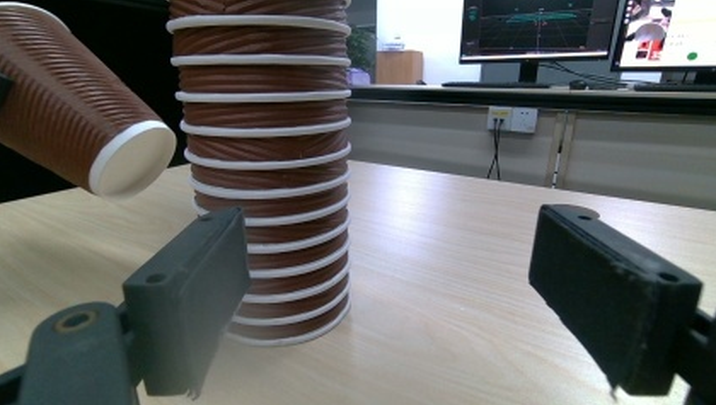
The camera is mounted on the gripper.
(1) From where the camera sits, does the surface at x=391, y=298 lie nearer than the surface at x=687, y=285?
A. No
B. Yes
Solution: A
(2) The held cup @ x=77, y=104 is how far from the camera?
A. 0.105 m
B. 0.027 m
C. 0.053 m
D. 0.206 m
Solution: D
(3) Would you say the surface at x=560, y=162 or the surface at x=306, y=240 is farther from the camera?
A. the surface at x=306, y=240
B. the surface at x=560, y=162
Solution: B
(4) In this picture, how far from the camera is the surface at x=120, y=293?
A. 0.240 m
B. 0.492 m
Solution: A
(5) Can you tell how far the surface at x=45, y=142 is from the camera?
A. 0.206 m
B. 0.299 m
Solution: A
